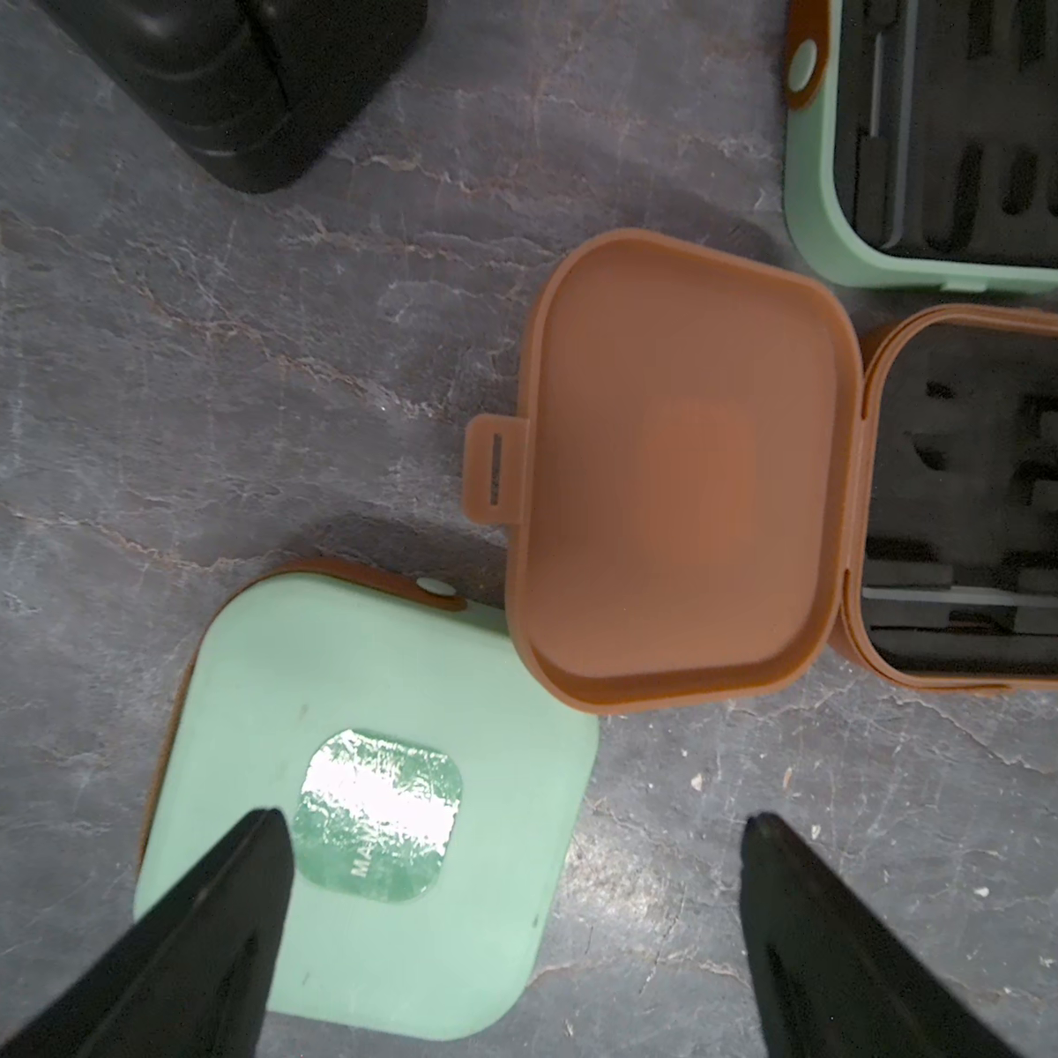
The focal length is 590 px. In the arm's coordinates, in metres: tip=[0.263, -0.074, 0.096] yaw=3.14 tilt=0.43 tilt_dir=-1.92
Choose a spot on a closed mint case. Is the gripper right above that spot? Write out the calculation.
Closed mint case: at (389, 669)
Where the gripper would land: (472, 706)
Offset right in the picture ≈ -0.021 m
Offset up in the picture ≈ 0.010 m
Picture right, in the arm's axes = (cos(yaw), sin(yaw)) = (cos(3.14), sin(3.14)) = (-1.000, 0.002)
Picture up, in the arm's axes = (-sin(yaw), cos(yaw)) = (-0.002, -1.000)
Move = offset right × picture right + offset up × picture up = -0.021 × (-1.000, 0.002) + 0.010 × (-0.002, -1.000) = (0.021, -0.010) m
New position = tip + move = (0.263, -0.074) + (0.021, -0.010) = (0.284, -0.084) m
Length of the move = √(0.021² + (-0.010)²) = 0.023 m
Lined up (within 0.02 m)? 0.023 ≥ 0.02, so no
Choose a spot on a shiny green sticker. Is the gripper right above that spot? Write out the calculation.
Shiny green sticker: at (377, 815)
Where the gripper would land: (472, 706)
Offset right in the picture ≈ -0.025 m
Offset up in the picture ≈ -0.026 m
Picture right, in the arm's axes = (cos(yaw), sin(yaw)) = (cos(3.14), sin(3.14)) = (-1.000, 0.002)
Picture up, in the arm's axes = (-sin(yaw), cos(yaw)) = (-0.002, -1.000)
Move = offset right × picture right + offset up × picture up = -0.025 × (-1.000, 0.002) + (-0.026) × (-0.002, -1.000) = (0.025, 0.026) m
New position = tip + move = (0.263, -0.074) + (0.025, 0.026) = (0.288, -0.048) m
Length of the move = √(0.025² + 0.026²) = 0.036 m
Lined up (within 0.02 m)? 0.036 ≥ 0.02, so no
